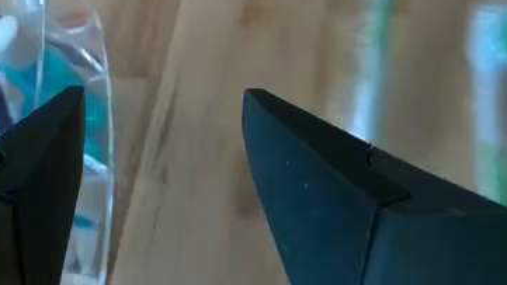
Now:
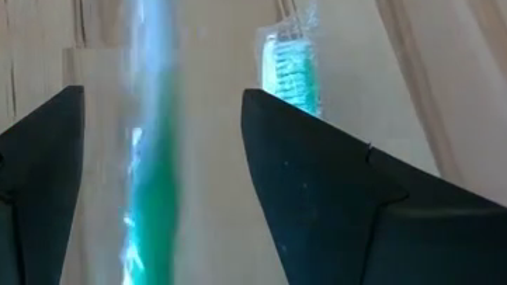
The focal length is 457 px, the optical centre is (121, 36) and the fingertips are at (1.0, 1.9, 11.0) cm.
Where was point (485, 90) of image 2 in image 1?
out of view
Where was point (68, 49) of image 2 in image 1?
[322, 17]
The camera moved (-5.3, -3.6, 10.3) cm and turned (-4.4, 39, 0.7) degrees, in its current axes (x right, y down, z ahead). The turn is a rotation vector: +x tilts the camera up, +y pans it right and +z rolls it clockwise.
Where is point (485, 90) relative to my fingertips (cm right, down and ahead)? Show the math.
Match in image 1: out of view, so can't triangulate
Depth ≈ 17.7 cm
Right of the camera ≈ 14.3 cm
Down from the camera ≈ 2.1 cm
Offset = (right, down, depth) − fingertips = (14.3, 2.1, 17.7) − (1.0, 1.9, 11.0) = (13.3, 0.2, 6.7) cm
Is that point where the fingertips would close? no
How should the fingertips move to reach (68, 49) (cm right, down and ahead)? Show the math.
Match in image 1: (322, 17)
Lens distortion: small
Corrected for the turn = (322, 17) rotated by (4.4, -39, -0.7) degrees = (-4, -18)
Parallax in x = -4 − 68 = -72 px
Pixels from centre = -4 − 121 = -125 px
Depth = (focal length × move right − pixels from centre × move ahead) / parallax = (457 × (-5.3) − (-125) × 10.3) / (-72) = (-2422.1 − (-1287.5)) / (-72) = -1134.6 / (-72) = 15.8 cm
Right of the camera = (x − centre x) × depth / focal length = (68 − 121) × 15.8 / 457 = -1.8 cm
Down from the camera = (y − centre y) × depth / focal length = (49 − 36) × 15.8 / 457 = 0.4 cm
Offset = (right, down, depth) − fingertips = (-1.8, 0.4, 15.8) − (1.0, 1.9, 11.0) = (-2.8, -1.5, 4.8) cm
Is that point where the fingertips would close? no
